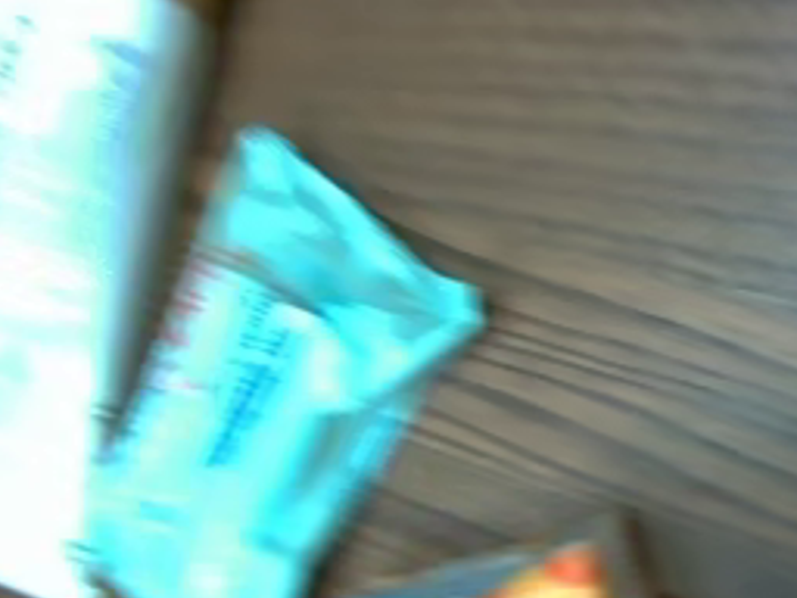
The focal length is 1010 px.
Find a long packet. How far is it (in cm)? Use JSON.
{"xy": [319, 325], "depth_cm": 24.2}
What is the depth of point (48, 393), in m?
0.288
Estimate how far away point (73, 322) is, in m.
0.279
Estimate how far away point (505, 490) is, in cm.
25.7
